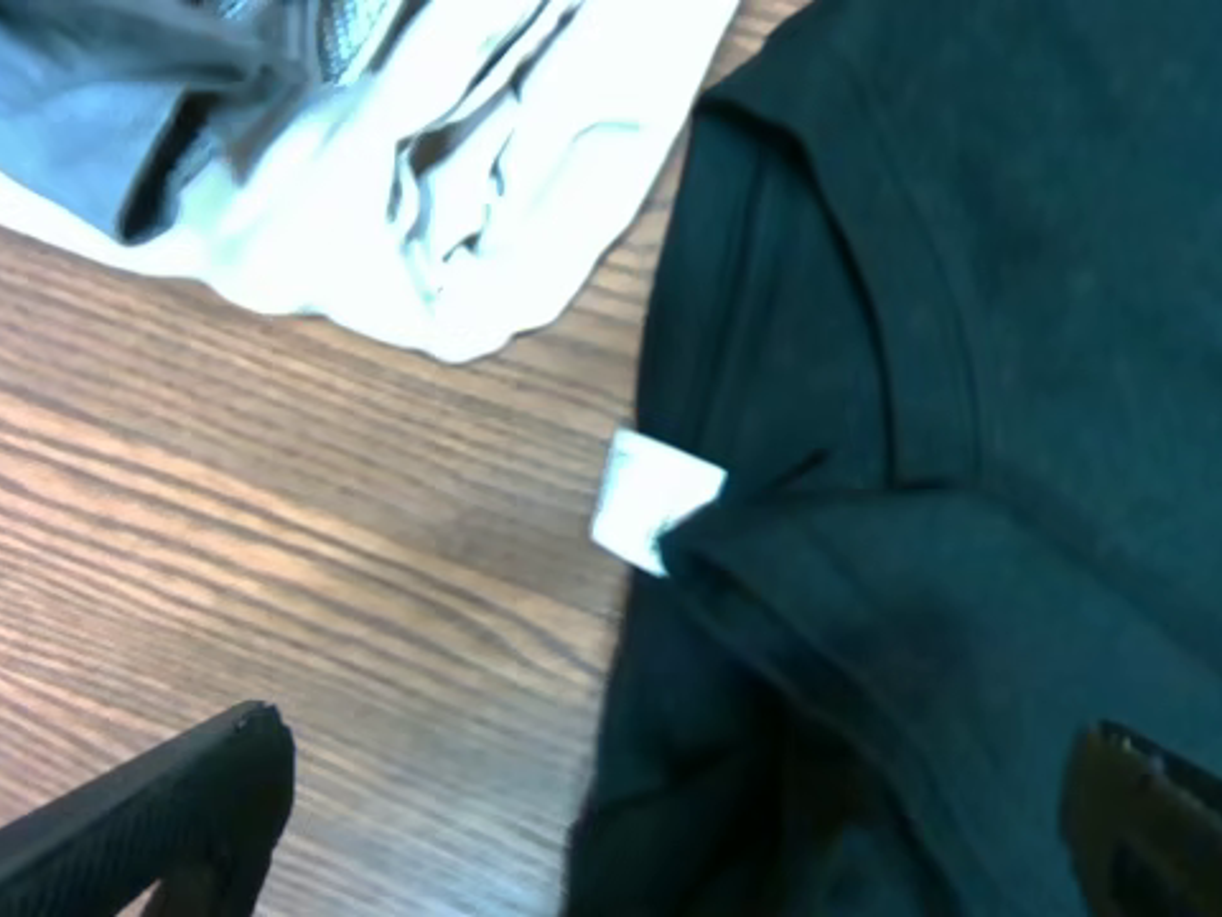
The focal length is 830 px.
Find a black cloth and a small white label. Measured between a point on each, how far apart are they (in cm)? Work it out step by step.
Black cloth: at (1067, 357), depth ~ 19.5 cm
Small white label: at (660, 485), depth ~ 18.3 cm
Gap in the image plane ~ 10.1 cm
Depth gap = 19.5 - 18.3 = 1.2 cm
Total distance = sqrt(gap in the image plane**2 + depth gap**2) = sqrt(10.1**2 + 1.2**2) = 10.2 cm
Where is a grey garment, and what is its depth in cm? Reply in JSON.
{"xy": [77, 87], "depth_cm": 12.7}
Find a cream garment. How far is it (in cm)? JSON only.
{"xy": [444, 255], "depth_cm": 18.0}
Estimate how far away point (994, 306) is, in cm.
19.7
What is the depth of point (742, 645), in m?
0.18
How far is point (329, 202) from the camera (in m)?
0.16
